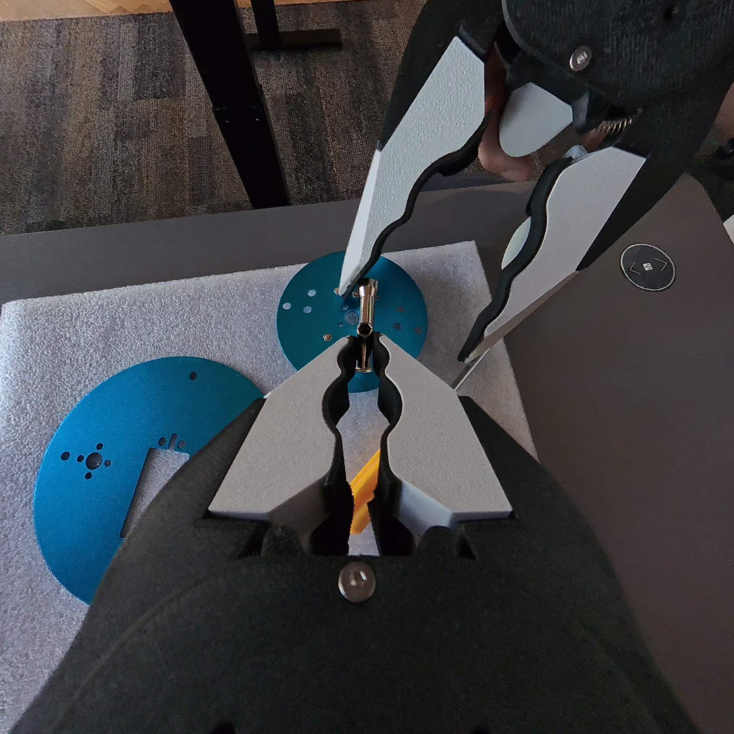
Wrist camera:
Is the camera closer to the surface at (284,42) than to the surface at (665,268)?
No.
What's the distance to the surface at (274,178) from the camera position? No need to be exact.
61 centimeters.
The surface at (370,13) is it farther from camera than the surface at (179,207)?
Yes.
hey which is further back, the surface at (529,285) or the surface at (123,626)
The surface at (529,285).
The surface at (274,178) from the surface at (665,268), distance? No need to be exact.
64 centimeters.
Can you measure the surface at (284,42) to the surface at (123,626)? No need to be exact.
177 centimeters.
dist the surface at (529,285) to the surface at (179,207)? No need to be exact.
124 centimeters.
